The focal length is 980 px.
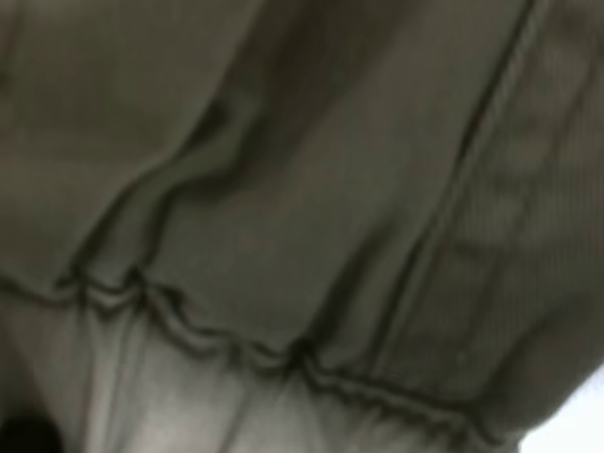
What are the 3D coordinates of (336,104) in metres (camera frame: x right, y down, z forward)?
(0.004, -0.012, 0.099)

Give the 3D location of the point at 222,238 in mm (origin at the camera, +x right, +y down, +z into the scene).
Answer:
(-8, 1, 105)

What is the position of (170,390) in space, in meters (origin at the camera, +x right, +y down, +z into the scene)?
(-0.015, 0.019, 0.113)

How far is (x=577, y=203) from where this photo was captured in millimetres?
100

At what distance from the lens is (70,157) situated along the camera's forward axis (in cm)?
10.3

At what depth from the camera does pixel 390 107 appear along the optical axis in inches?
3.84

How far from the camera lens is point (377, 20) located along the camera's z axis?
96 mm

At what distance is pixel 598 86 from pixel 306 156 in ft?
0.098

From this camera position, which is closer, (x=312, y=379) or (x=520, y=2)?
(x=520, y=2)

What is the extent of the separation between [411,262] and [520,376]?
0.062 feet

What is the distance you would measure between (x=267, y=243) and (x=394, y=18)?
27 millimetres

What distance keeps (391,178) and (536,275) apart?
0.019 meters

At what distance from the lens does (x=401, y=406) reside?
113mm

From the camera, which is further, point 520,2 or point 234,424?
point 234,424

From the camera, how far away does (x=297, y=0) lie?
0.097 meters

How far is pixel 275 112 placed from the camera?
0.101 metres

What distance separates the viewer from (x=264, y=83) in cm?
10.0

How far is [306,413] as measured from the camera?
0.114m

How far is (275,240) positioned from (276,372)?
1.8 cm
